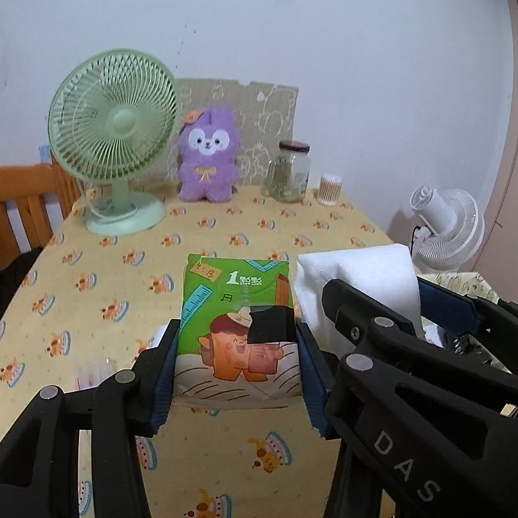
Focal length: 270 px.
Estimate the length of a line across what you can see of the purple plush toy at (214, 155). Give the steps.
Real size: about 12.4 cm
Endpoints: (180, 155), (236, 155)
Size in pixels = 236 - 180 = 56 px
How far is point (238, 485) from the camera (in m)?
0.16
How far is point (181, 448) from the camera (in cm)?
18.5
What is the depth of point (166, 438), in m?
0.19
